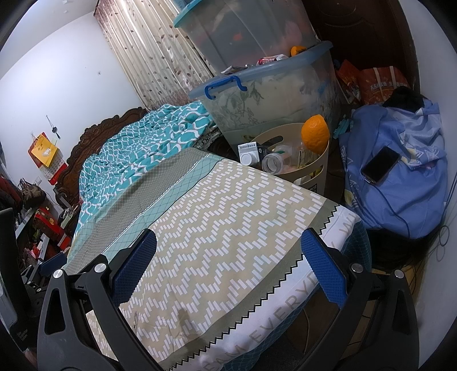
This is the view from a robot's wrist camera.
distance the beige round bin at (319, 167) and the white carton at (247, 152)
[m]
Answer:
The estimated distance from the white carton at (247, 152) to the beige round bin at (319, 167) is 0.156 meters.
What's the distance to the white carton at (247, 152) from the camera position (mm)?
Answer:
Seen from the camera, the white carton at (247, 152) lies at a depth of 374 millimeters.
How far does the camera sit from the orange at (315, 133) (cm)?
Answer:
The orange at (315, 133) lies at roughly 33.2 centimeters from the camera.
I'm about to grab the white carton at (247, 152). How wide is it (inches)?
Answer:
The width across the white carton at (247, 152) works out to 1.9 inches.
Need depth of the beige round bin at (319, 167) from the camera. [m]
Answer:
The distance from the camera to the beige round bin at (319, 167) is 0.325 meters.
